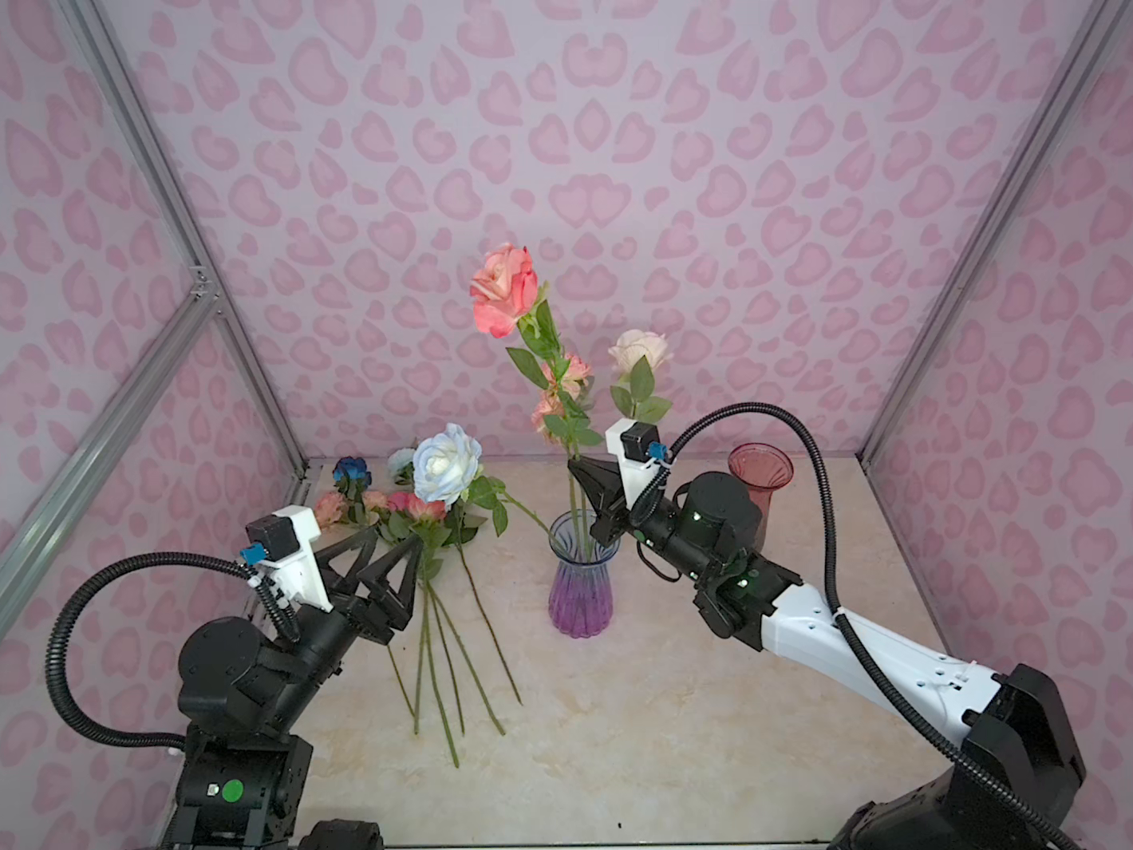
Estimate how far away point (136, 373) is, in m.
0.794
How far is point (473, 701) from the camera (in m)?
0.908
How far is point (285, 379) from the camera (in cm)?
111.6
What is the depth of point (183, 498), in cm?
92.4
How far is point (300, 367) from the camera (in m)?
1.099
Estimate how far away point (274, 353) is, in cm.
107.2
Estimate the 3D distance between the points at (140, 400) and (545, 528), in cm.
54.4
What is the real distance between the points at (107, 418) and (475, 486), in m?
0.482
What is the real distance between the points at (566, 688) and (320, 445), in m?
0.729
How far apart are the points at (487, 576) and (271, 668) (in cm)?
61.5
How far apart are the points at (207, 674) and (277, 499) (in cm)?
87.1
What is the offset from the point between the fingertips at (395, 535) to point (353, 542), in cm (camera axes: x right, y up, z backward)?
-4.2, -0.7, 0.0
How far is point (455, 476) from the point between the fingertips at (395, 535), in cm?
8.4
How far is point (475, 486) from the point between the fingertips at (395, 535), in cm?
10.1
